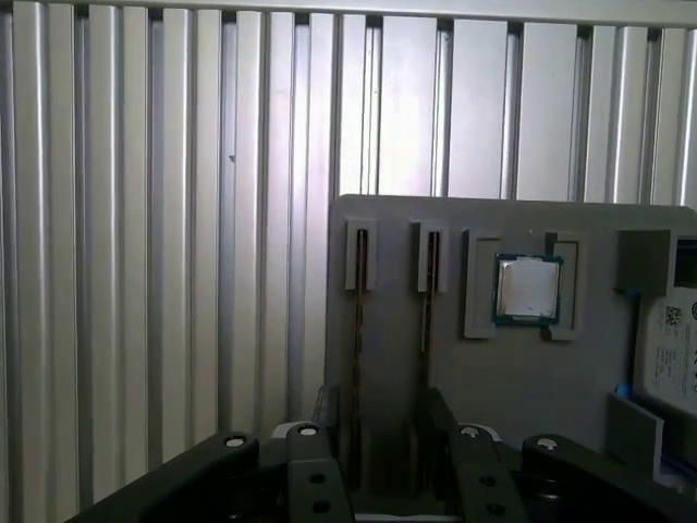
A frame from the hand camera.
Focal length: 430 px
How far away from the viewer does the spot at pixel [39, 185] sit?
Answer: 9.2in
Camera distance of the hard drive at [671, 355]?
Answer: 8.3in
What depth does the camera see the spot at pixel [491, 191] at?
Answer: 9.4in
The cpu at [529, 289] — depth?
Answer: 8.8in
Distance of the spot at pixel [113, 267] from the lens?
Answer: 9.3in
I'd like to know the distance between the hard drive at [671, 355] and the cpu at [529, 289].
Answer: 2.9in
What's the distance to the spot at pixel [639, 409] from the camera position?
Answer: 8.6in
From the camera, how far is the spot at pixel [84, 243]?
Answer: 9.4in
